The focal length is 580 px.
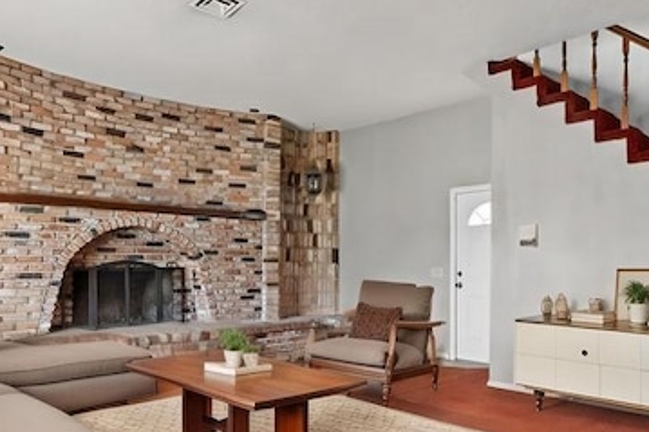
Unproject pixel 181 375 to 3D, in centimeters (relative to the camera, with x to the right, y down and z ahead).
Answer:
(-82, 92, 327)

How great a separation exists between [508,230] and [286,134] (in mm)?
3355

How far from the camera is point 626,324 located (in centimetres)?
396

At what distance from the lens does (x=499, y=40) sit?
4.51m

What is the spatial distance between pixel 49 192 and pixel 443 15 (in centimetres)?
381

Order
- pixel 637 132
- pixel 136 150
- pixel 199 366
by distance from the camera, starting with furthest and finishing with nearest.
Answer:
pixel 136 150 → pixel 637 132 → pixel 199 366

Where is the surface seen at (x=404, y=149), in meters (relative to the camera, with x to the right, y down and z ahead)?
(0.93, -0.76, 6.80)

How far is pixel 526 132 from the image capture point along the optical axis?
4.89 metres

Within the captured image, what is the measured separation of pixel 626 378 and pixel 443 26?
8.91 feet

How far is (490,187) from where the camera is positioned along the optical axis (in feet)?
17.7

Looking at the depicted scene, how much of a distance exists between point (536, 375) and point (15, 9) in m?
4.47

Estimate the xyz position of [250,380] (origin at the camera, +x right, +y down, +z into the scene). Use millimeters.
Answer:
(-407, 909, 3138)

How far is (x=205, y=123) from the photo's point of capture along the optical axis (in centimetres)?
658

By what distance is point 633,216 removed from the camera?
4.22m

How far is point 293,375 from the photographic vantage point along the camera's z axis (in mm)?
3284

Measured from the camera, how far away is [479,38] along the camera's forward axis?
4.49 meters

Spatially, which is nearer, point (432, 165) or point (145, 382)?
point (145, 382)

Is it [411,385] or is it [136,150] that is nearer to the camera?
[411,385]

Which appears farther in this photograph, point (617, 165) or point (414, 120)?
point (414, 120)

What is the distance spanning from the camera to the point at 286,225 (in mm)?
7311

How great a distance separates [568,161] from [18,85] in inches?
187

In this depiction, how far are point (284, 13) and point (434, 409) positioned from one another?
300 centimetres

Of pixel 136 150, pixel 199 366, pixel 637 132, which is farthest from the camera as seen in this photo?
pixel 136 150
